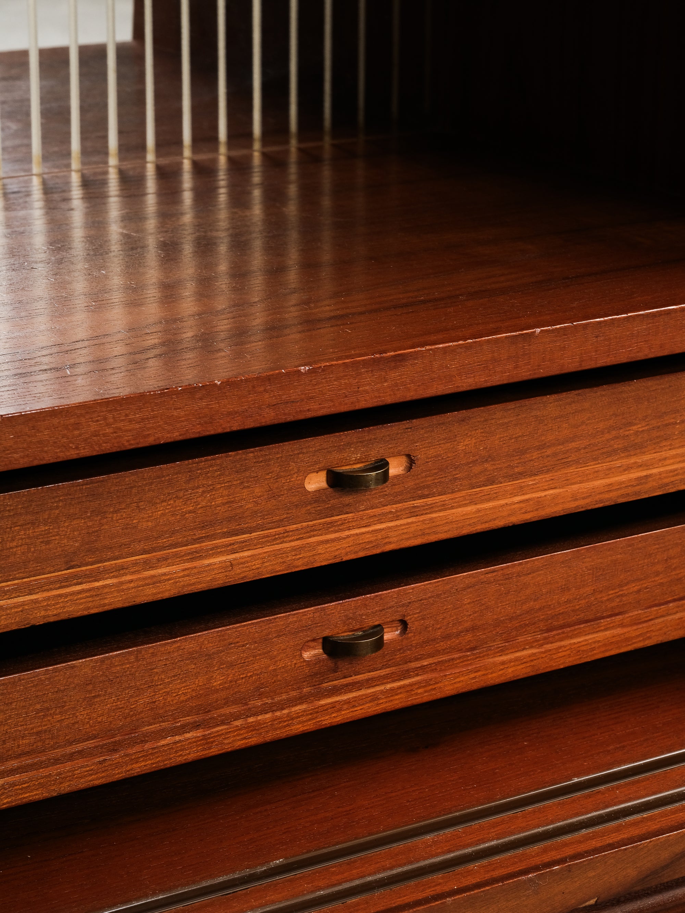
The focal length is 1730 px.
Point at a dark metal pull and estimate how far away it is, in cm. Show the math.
Location: (355, 643)
Edge pixels: (322, 648), (383, 638)
Span in pixels = √((383 − 322)² + (648 − 638)²) = 62 px
Actual span ≈ 3.4 cm
Distance from the camera = focal length × actual span ÷ span in pixels = 1730 × 3.4 ÷ 62 = 94.9 cm
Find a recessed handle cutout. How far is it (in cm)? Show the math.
Location: (324, 474)
Edge pixels: (304, 482), (413, 461)
Span in pixels = √((413 − 304)² + (482 − 461)²) = 111 px
Actual span ≈ 6.0 cm
Distance from the camera = focal length × actual span ÷ span in pixels = 1730 × 6.0 ÷ 111 = 93.5 cm
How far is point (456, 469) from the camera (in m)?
0.945
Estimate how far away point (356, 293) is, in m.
0.971
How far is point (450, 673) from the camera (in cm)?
99.3
